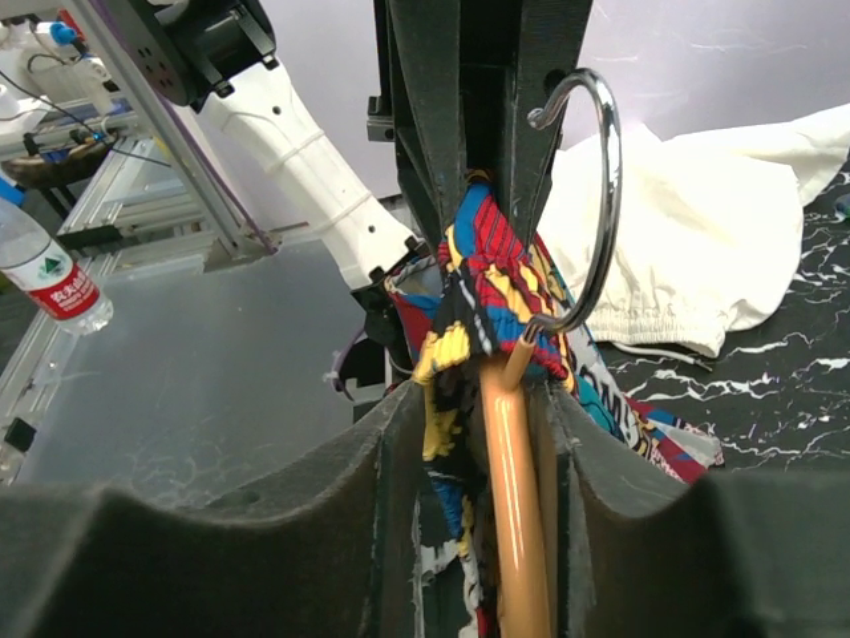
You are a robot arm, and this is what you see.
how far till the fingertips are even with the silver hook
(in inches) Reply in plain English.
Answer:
Something like 3.1 in.
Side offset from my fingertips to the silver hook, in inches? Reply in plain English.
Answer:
It's 0.7 in to the right.
